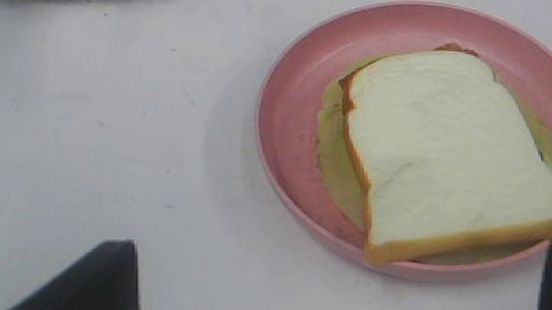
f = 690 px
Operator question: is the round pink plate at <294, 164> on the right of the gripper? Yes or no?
no
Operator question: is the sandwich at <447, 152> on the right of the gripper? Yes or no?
yes
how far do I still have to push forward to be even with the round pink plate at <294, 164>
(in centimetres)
Close to 28.6 cm.
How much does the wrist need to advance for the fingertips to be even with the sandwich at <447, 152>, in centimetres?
About 24.4 cm, forward only.
